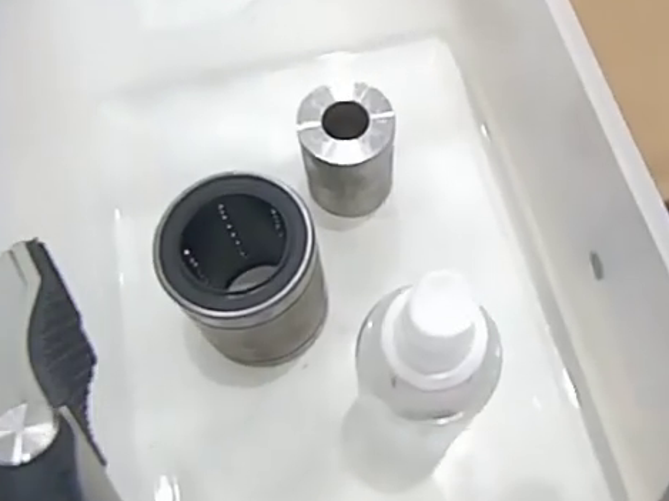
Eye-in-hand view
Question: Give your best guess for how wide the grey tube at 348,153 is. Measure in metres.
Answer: 0.034 metres

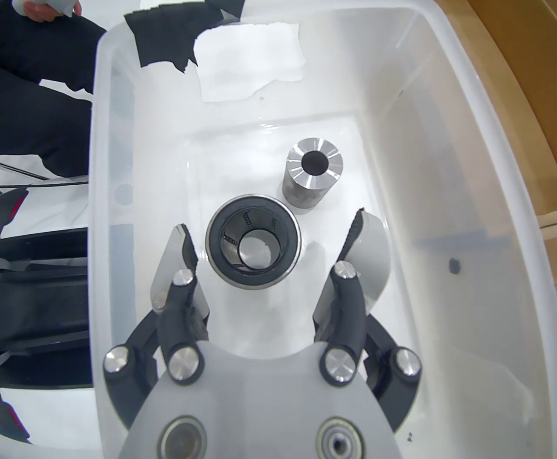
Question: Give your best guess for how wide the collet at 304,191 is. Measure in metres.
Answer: 0.036 metres

